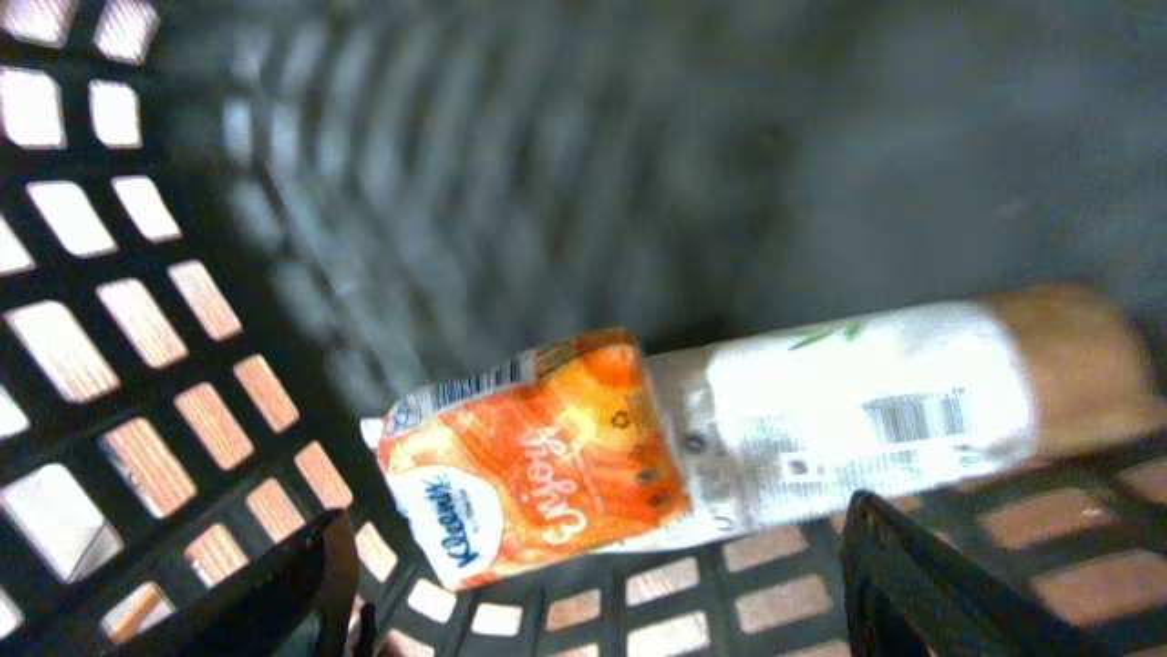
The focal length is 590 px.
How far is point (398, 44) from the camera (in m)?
0.18
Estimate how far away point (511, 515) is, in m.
0.16
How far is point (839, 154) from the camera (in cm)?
17.8
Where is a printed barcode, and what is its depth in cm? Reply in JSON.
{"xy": [908, 418], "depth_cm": 16.6}
